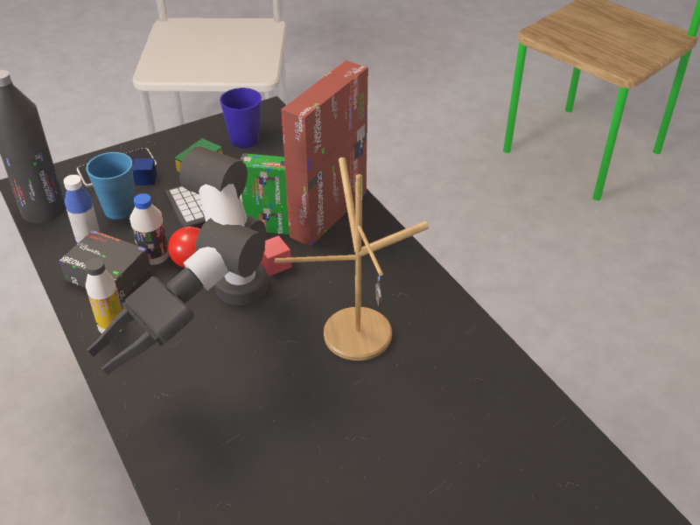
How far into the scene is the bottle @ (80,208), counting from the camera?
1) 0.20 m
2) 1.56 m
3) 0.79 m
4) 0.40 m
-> 2
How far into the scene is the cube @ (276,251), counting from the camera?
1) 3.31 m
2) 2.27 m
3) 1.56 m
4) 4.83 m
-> 3
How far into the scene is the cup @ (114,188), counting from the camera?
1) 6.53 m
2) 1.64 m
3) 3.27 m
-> 2
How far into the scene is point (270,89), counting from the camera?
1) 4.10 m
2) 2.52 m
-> 2
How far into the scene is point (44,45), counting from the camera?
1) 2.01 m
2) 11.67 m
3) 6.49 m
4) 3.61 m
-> 4
